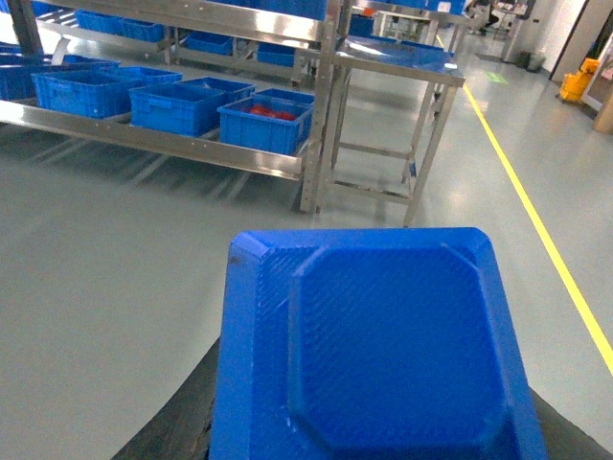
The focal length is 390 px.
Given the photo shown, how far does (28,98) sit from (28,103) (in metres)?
0.077

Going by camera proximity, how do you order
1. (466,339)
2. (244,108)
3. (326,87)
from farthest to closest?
1. (244,108)
2. (326,87)
3. (466,339)

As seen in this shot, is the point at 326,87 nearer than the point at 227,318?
No

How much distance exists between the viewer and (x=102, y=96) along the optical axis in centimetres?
173.8

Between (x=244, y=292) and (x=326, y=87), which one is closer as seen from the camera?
(x=244, y=292)

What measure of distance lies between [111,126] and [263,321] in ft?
6.518

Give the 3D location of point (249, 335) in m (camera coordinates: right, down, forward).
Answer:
(-0.011, 0.015, 0.062)

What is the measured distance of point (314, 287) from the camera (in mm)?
62

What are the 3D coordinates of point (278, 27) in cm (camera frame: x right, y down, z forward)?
(-13.6, -77.9, 141.5)

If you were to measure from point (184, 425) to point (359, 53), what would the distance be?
72.81 inches

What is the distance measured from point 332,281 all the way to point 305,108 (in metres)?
2.088

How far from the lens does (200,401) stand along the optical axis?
0.068m

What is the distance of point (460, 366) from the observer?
60mm

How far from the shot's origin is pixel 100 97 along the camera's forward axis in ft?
5.667

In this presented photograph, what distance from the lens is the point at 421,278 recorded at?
0.063 metres

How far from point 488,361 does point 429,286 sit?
0.048 feet

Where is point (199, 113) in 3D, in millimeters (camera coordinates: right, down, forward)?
(-533, -581, 1782)

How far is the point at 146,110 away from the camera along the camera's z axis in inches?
68.87

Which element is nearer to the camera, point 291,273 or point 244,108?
point 291,273

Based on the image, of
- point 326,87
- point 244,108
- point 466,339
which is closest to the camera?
point 466,339

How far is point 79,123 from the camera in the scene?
5.770ft

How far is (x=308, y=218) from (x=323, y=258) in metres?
1.936

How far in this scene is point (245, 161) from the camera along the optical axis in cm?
174.4
